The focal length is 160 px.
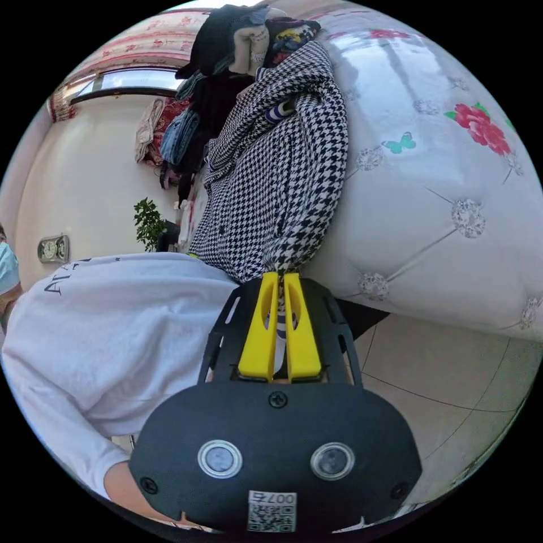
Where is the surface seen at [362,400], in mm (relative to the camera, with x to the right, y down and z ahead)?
(32, 43, 40)

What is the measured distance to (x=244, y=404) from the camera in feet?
0.139

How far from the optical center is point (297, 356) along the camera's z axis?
64 mm

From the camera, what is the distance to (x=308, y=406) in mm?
41

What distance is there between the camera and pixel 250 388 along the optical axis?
1.85 inches

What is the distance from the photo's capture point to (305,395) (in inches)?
1.74

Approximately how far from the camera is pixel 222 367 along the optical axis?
0.060 m

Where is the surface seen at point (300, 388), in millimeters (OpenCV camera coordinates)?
(10, 38, 46)

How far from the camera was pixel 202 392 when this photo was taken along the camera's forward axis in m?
0.045

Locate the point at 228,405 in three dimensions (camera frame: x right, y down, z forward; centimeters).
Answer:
(-1.4, 4.3, 4.2)

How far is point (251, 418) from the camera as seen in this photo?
0.126ft

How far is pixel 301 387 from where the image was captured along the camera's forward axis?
0.047m
